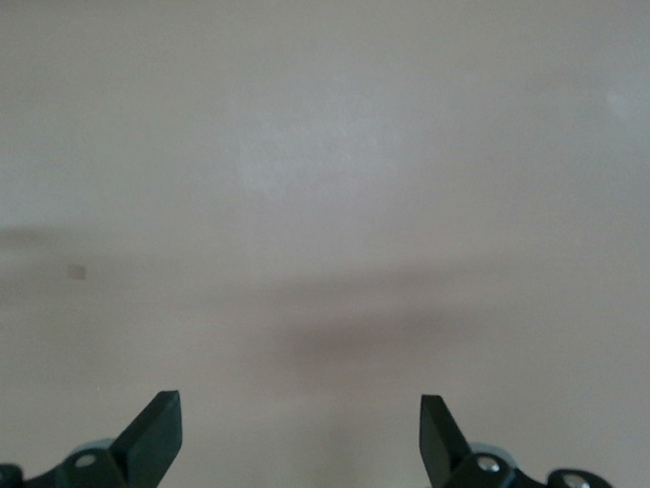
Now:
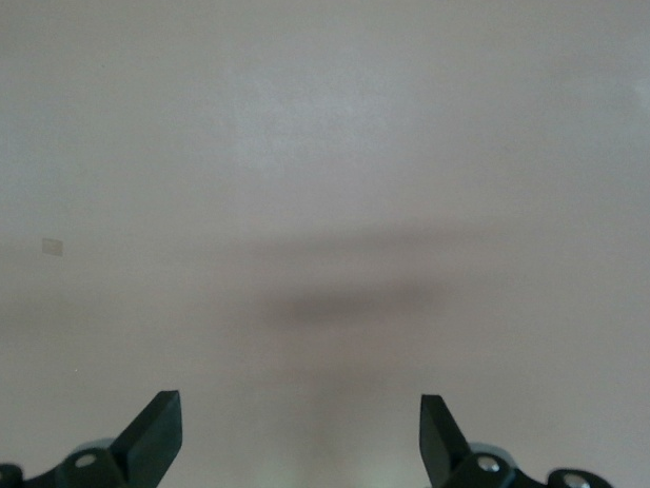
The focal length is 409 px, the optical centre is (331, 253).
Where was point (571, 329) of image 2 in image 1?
[571, 328]
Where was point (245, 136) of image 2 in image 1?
[250, 161]
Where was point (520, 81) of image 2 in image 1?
[499, 97]
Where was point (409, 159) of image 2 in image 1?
[401, 174]
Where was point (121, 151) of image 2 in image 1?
[138, 181]
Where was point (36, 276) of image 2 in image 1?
[62, 300]
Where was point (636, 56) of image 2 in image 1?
[605, 68]
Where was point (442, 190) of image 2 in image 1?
[434, 200]
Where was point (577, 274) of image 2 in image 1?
[571, 274]
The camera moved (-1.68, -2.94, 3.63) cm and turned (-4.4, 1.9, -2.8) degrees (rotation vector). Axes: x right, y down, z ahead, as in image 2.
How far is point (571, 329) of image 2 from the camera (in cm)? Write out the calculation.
Match in image 1: (571, 328)
Lens distortion: small
With the camera's turn undone = (571, 328) rotated by (4.4, -1.9, 2.8) degrees = (547, 306)
Parallax in x = 547 − 571 = -24 px
Pixels from centre = 547 − 331 = 216 px
Depth = (focal length × move right − pixels from centre × move ahead) ÷ parallax = (409 × (-1.68) − 216 × 3.63) ÷ (-24) = (-687.12 − 784.08) ÷ (-24) = -1471.2 ÷ (-24) = 61.3 cm
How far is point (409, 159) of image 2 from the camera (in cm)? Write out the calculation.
Match in image 1: (401, 174)
Lens distortion: small
With the camera's turn undone = (401, 174) rotated by (4.4, -1.9, 2.8) degrees = (393, 145)
Parallax in x = 393 − 409 = -16 px
Pixels from centre = 393 − 331 = 62 px
Depth = (focal length × move right − pixels from centre × move ahead) ÷ parallax = (409 × (-1.68) − 62 × 3.63) ÷ (-16) = (-687.12 − 225.06) ÷ (-16) = -912.18 ÷ (-16) = 57.0 cm
